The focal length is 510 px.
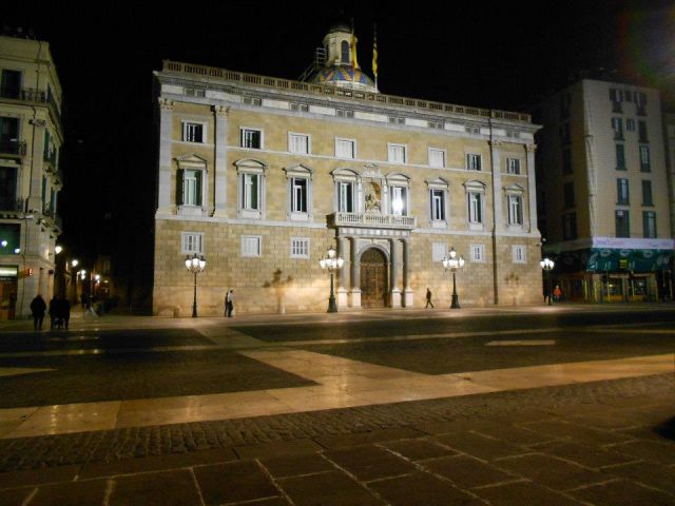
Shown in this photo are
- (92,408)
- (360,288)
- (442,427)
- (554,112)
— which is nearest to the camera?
(442,427)

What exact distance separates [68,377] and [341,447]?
7042 mm

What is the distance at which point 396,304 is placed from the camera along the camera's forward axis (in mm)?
40344

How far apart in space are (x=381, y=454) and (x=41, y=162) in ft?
115

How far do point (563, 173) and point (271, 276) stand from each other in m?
36.0

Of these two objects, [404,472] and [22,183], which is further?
[22,183]

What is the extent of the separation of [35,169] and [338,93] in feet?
72.7

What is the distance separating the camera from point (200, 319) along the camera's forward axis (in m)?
29.8

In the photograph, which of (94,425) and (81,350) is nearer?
(94,425)

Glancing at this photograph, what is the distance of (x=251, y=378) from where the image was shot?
9.41 meters

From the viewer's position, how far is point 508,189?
45938 mm

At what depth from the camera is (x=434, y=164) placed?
4341 centimetres

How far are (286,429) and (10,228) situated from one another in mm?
32953

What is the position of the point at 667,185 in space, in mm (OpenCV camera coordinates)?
(35807, -7391, 55688)

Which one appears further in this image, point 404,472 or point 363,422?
point 363,422

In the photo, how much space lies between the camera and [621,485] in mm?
3801

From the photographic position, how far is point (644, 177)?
5462 cm

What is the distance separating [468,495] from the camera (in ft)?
12.0

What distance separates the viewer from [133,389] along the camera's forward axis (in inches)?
333

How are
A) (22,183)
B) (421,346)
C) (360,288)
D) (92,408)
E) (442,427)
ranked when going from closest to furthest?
(442,427)
(92,408)
(421,346)
(22,183)
(360,288)

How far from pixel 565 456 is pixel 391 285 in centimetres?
3634

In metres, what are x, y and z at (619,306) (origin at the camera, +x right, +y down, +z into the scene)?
(22.91, 4.33, 41.62)

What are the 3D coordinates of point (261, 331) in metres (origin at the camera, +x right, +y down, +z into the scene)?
(-3.09, 3.18, 20.73)
